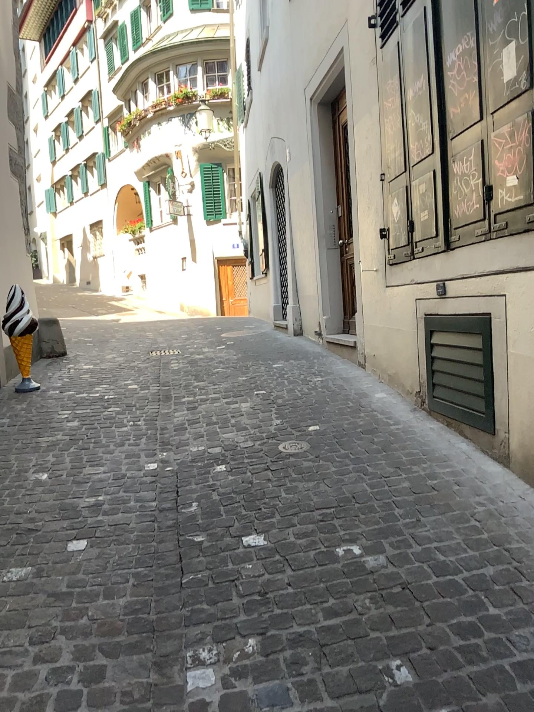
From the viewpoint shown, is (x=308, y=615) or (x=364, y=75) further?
(x=364, y=75)

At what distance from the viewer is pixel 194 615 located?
6.86ft

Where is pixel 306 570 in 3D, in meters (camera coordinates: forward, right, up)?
(2.29, 0.15, -0.83)

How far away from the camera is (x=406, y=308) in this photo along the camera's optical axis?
423cm

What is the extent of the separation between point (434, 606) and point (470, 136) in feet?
7.39

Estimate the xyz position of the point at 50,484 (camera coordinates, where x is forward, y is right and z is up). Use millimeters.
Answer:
(3248, -1192, -711)

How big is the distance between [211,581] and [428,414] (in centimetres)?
220

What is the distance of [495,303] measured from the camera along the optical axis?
119 inches

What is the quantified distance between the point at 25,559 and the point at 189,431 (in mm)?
1641

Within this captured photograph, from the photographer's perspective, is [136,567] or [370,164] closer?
[136,567]

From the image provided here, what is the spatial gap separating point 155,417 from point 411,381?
6.17 ft

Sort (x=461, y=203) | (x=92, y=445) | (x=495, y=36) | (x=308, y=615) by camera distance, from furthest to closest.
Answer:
(x=92, y=445) → (x=461, y=203) → (x=495, y=36) → (x=308, y=615)

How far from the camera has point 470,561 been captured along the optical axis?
224cm

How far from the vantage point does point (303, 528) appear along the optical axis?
260 centimetres

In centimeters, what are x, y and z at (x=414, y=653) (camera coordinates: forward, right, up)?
(180, 44, -91)

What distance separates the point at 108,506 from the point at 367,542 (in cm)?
131

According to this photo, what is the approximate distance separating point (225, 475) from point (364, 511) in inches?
34.6

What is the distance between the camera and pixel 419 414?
160 inches

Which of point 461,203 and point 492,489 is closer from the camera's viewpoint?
point 492,489

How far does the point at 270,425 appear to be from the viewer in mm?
4000

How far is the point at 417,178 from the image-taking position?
12.5ft

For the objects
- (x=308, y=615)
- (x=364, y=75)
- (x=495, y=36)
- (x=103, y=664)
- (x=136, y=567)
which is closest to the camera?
(x=103, y=664)

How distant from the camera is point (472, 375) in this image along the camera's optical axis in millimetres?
3316
